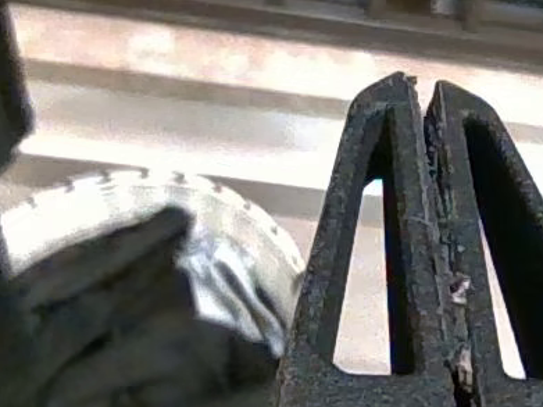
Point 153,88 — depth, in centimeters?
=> roughly 115.7 cm
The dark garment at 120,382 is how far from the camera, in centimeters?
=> roughly 83.9 cm
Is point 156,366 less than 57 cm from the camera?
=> nope
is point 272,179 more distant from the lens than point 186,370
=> yep
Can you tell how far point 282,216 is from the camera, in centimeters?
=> roughly 135.4 cm
